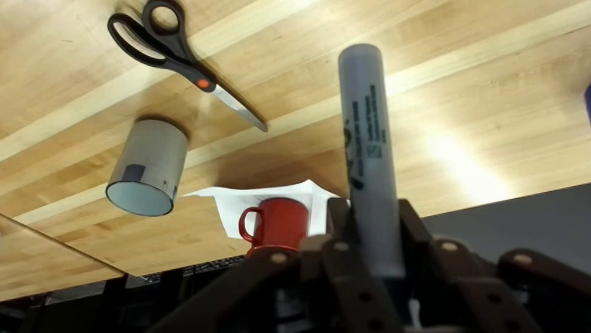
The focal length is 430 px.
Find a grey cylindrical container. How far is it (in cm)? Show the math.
Position in the image: (143, 184)
Edge pixels: (133, 212), (171, 123)
Span in the image = sqrt((171 - 133)**2 + (212 - 123)**2) = 97 px
Actual span ~ 10.9 cm
Distance from the camera = focal length * actual span / span in the image = 430 * 10.9 / 97 = 48.3 cm
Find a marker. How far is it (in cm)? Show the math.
Position in the image: (361, 70)
Edge pixels: (357, 44), (382, 277)
Span in the image = sqrt((382 - 357)**2 + (277 - 44)**2) = 234 px
Actual span ~ 8.9 cm
Distance from the camera = focal length * actual span / span in the image = 430 * 8.9 / 234 = 16.4 cm
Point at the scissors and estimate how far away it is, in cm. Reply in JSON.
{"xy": [164, 40], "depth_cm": 39.6}
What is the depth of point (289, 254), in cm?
12.1
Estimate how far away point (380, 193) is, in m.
0.149
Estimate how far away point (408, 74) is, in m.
0.422
